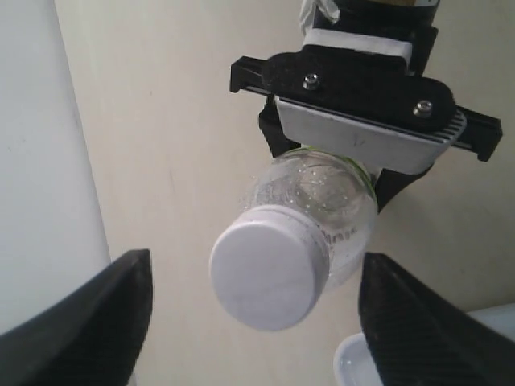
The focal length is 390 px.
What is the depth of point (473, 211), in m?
0.297
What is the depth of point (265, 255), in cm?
13.1
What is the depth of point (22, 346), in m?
0.068
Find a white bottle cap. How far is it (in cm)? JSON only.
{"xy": [269, 267], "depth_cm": 13.1}
